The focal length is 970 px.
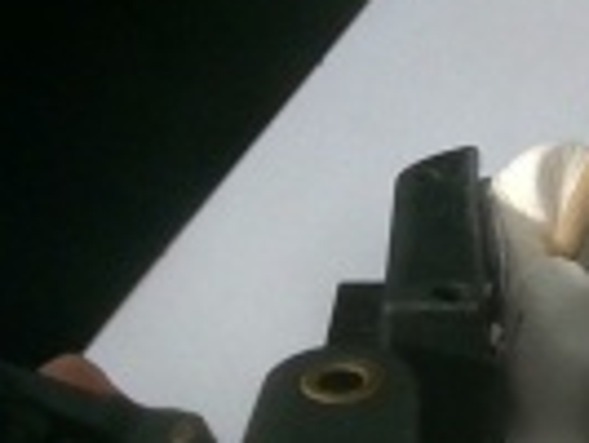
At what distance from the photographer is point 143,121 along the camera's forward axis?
1.121 metres

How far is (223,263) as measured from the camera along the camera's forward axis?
1.513 feet

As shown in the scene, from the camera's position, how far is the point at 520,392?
0.091m

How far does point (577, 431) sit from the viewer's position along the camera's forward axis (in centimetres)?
9.2

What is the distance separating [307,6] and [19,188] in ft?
1.242

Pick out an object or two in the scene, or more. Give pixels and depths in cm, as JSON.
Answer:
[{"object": "soft white marshmallow", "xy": [546, 316], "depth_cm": 9.0}]

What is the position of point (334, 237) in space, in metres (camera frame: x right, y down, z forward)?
(0.018, 0.006, 0.403)

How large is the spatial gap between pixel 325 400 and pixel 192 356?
37.2 centimetres

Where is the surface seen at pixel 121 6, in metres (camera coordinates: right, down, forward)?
(-0.180, -0.231, 1.061)

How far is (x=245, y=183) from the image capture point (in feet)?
1.599

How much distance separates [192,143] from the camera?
1.147 metres

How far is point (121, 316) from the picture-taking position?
51.0 centimetres

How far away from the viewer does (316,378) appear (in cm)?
7.3
